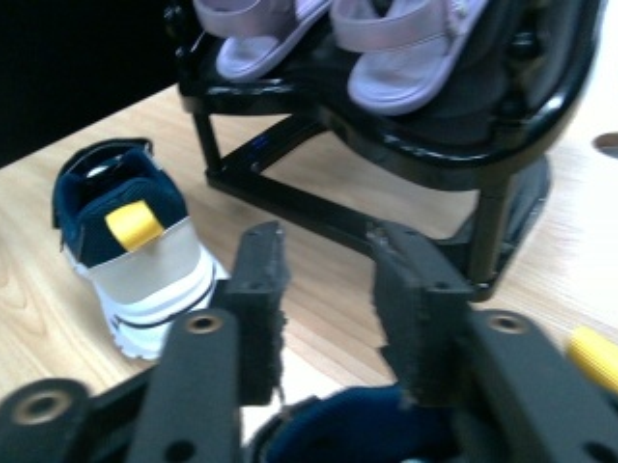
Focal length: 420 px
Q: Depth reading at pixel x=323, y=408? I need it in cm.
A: 12.7 centimeters.
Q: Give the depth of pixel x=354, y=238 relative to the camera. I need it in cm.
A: 30.5 centimeters.
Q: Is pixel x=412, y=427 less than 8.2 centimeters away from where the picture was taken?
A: No.
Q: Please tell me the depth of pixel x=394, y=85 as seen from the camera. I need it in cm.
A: 23.1 centimeters.
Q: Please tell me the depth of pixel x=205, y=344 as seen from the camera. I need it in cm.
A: 6.6 centimeters.
